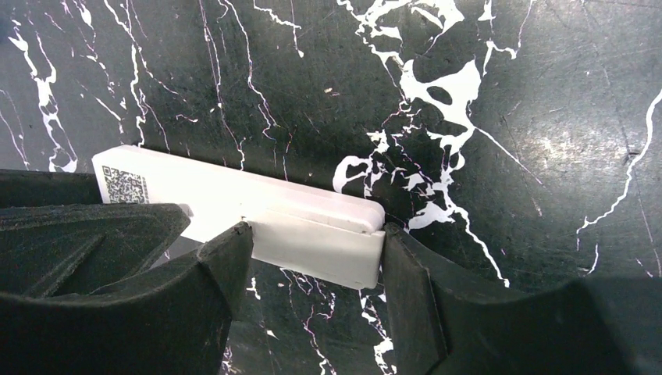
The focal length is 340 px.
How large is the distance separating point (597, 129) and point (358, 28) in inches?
3.45

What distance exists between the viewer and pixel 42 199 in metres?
0.168

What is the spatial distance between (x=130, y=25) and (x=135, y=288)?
0.445ft

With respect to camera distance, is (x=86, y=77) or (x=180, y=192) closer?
(x=180, y=192)

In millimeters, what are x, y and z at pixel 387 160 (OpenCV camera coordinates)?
(23, -13, 139)

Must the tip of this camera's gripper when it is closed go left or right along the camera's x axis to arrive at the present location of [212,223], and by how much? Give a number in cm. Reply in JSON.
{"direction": "left", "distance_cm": 4.7}

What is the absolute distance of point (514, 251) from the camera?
136mm

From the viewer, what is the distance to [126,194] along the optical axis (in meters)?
0.171

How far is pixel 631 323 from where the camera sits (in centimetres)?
3.1

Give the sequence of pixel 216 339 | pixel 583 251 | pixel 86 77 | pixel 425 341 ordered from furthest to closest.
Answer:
pixel 86 77 > pixel 583 251 > pixel 216 339 > pixel 425 341

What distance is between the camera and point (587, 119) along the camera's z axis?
11.0 cm

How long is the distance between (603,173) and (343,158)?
0.093 metres

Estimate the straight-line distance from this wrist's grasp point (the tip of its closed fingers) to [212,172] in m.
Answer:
0.054

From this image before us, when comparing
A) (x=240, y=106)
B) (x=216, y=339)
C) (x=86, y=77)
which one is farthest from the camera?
(x=86, y=77)

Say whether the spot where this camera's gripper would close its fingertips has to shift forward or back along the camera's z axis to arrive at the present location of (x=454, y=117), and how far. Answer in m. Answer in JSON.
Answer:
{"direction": "back", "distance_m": 0.026}

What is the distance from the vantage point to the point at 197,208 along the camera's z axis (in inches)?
6.17

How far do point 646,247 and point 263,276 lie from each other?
17.0 cm

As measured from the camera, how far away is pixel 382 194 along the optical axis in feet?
0.480

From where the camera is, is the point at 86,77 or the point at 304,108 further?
the point at 86,77

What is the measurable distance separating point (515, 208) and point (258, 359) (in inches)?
7.43

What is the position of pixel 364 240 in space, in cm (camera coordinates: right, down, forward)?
(1.3, 1.9, 13.4)

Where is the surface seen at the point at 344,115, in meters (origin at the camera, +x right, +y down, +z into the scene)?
(0.005, -0.031, 0.138)

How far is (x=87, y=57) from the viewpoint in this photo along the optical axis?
17.2cm

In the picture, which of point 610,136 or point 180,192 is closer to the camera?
point 610,136

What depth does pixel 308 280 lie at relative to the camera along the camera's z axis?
0.182 m

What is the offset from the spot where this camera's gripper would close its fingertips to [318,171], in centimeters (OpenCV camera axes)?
(0.2, -2.6, 0.3)

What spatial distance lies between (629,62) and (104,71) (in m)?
0.218
